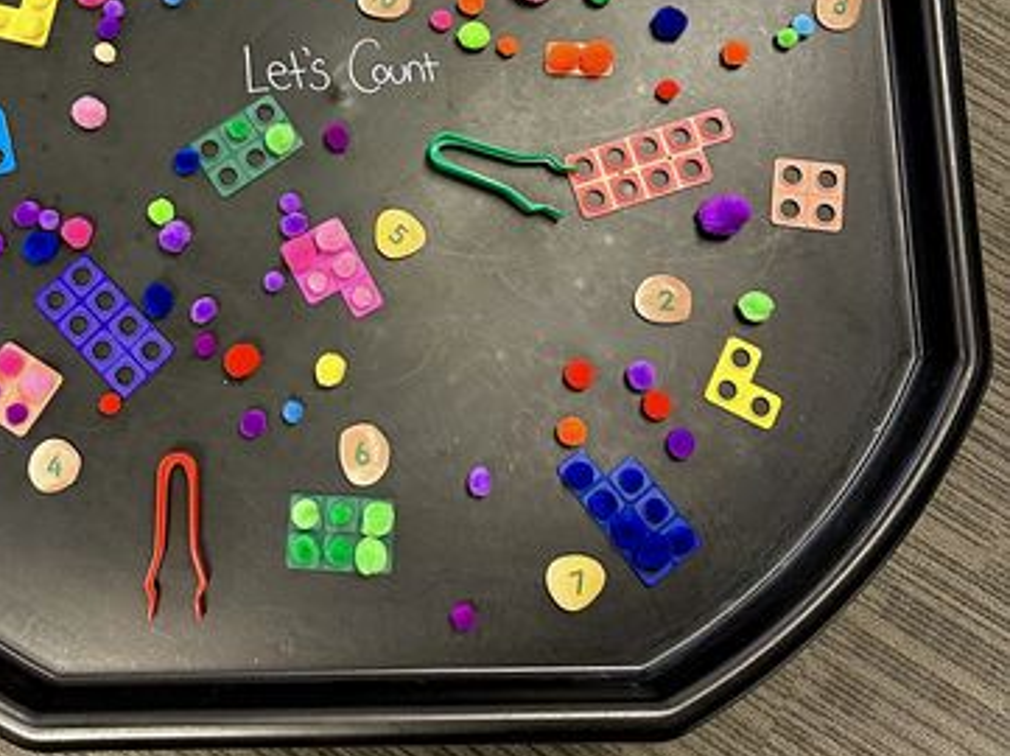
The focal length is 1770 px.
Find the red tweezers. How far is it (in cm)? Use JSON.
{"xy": [163, 530], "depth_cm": 95.3}
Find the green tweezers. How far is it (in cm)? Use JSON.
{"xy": [496, 158], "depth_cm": 98.5}
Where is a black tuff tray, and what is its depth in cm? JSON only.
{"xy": [180, 74], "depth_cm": 99.2}
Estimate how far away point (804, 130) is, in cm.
99.6
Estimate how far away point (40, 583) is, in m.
0.956
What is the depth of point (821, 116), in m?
0.996
